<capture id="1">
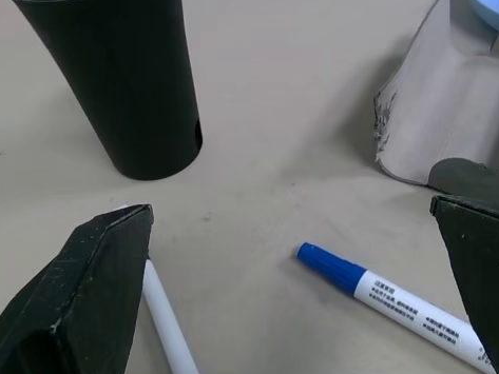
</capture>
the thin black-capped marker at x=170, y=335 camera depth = 15.6 centimetres
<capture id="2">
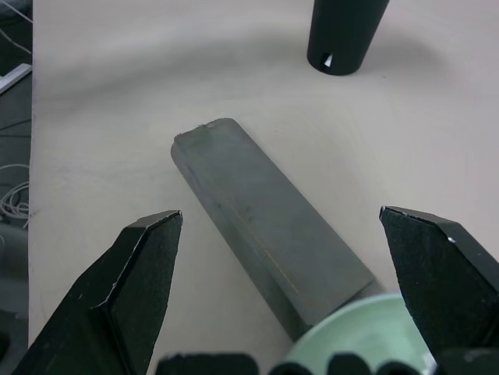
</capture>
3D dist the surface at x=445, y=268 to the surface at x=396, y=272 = 2.2 centimetres
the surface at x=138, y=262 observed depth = 6.2 centimetres
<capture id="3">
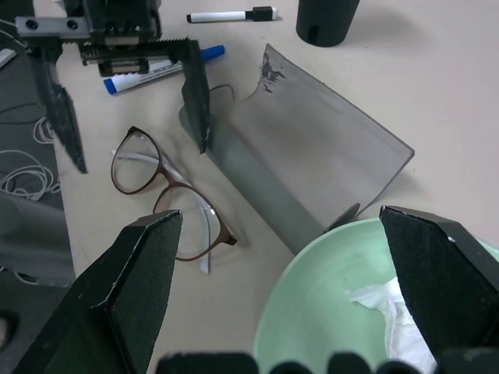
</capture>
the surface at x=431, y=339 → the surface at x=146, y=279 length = 6.6 centimetres
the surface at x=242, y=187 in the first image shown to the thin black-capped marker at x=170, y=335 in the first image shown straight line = 8.3 centimetres
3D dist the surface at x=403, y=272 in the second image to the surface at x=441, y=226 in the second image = 2.0 centimetres
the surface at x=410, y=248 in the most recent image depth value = 7.7 centimetres
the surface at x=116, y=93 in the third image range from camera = 24.0 centimetres
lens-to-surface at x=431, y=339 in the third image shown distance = 6.9 centimetres
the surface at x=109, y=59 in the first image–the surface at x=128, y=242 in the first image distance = 10.6 centimetres
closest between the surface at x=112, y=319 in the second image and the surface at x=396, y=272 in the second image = The surface at x=112, y=319 in the second image
